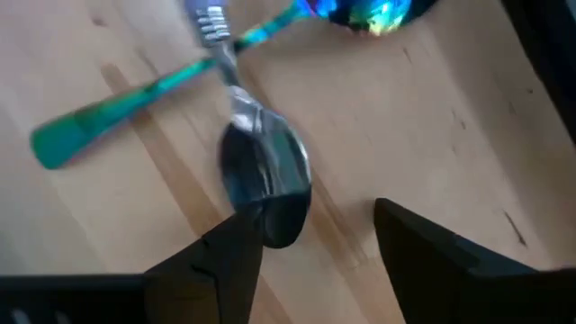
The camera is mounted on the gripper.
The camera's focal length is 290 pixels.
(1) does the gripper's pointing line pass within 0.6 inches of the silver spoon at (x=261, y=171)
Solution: no
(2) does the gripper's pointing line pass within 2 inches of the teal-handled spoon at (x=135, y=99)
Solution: no
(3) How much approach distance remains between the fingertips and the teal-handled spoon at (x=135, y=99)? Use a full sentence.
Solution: For the fingertips to be even with the teal-handled spoon at (x=135, y=99), the arm must advance 0.014 meters.
